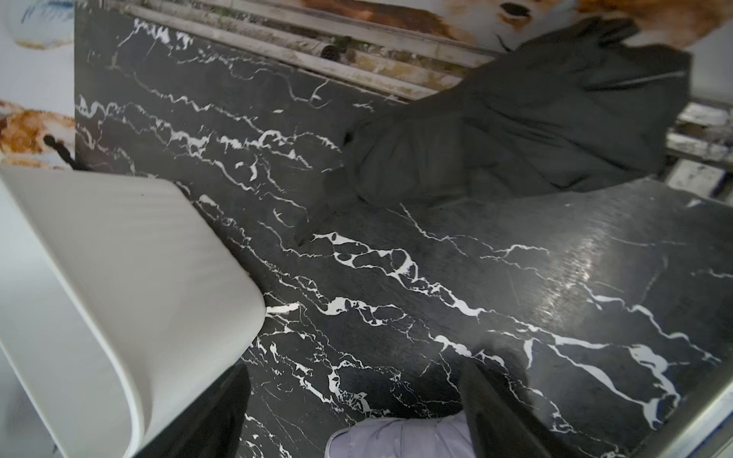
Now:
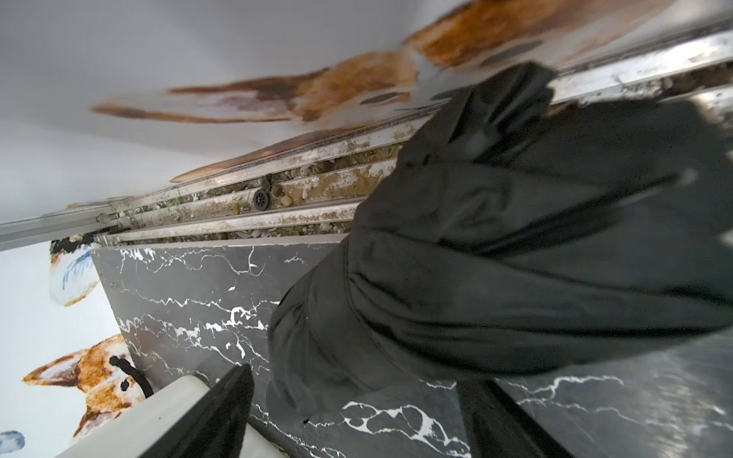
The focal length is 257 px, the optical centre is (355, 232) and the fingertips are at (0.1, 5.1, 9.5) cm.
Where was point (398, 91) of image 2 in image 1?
[530, 11]
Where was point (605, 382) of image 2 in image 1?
[539, 251]
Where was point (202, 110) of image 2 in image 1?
out of view
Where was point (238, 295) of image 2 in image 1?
[282, 119]
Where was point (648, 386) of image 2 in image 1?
[560, 257]
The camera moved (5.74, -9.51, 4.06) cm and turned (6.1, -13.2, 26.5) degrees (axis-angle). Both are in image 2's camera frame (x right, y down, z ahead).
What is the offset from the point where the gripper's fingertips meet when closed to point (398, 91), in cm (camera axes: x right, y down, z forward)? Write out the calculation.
Match in image 1: (530, 11)
Lens distortion: small
Corrected for the turn = (530, 11) rotated by (-6.1, 13.2, -26.5) degrees = (479, -40)
Parallax in y = -40 - 91 = -131 px
Pixels from centre = -40 - 232 = -272 px
Depth = (focal length × move down - pixels from centre × move ahead) / parallax = (257 × (-9.51) - (-272) × 4.06) / (-131) = (-2444.07 - (-1104.32)) / (-131) = -1339.75 / (-131) = 10.2 cm
Right of the camera ≈ 1.7 cm
Down from the camera ≈ -5.2 cm
Offset = (right, down, depth) - fingertips = (1.7, -5.2, 10.2) - (0.1, 5.1, 9.5) = (1.6, -10.3, 0.7) cm
Between the fingers? no
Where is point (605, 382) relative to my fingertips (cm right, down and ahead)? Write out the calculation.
Match in image 1: (539, 251)
Lens distortion: small
Corrected for the turn = (539, 251) rotated by (-6.1, 13.2, -26.5) degrees = (638, 166)
Parallax in y = 166 - 382 = -216 px
Pixels from centre = 166 - 232 = -66 px
Depth = (focal length × move down - pixels from centre × move ahead) / parallax = (257 × (-9.51) - (-66) × 4.06) / (-216) = (-2444.07 - (-267.96)) / (-216) = -2176.11 / (-216) = 10.1 cm
Right of the camera ≈ 9.9 cm
Down from the camera ≈ 5.6 cm
Offset = (right, down, depth) - fingertips = (9.9, 5.6, 10.1) - (0.1, 5.1, 9.5) = (9.8, 0.5, 0.6) cm
Between the fingers? no
